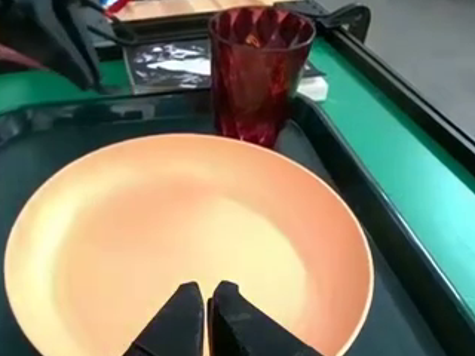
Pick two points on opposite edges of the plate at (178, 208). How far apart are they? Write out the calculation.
Actual size ≈ 23.2 cm
Opposite edges: (5, 273), (364, 235)
Size in pixels = √((364 - 5)² + (273 - 235)²) = 361 px
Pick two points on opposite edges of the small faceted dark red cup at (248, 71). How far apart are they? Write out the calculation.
Actual size ≈ 7.2 cm
Opposite edges: (212, 62), (296, 83)
Size in pixels = √((296 - 212)² + (83 - 62)²) = 87 px
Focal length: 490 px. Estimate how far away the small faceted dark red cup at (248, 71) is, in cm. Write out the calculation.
Depth = focal length × actual size / size in pixels = 490 × 7.2 / 87 = 40.6 cm
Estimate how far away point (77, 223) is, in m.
0.352
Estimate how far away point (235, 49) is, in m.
0.380
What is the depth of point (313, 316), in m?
0.306
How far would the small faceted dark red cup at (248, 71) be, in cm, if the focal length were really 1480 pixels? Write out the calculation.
Depth = focal length × actual size / size in pixels = 1480 × 7.2 / 87 = 122.5 cm
